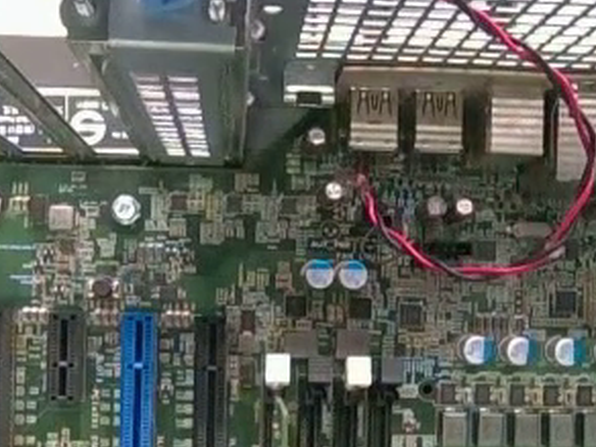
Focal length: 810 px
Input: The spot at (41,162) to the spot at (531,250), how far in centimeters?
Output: 14.7 centimeters.
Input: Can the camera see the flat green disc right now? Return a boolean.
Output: False
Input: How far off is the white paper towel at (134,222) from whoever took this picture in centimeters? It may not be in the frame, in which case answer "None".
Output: None
